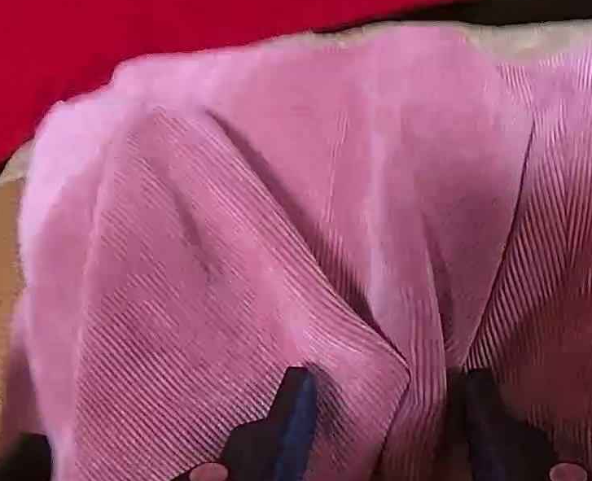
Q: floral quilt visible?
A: nope
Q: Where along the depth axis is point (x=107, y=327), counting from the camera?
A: Looks like 6 inches.
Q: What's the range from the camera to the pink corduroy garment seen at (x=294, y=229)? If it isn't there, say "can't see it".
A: It's about 6 inches away.
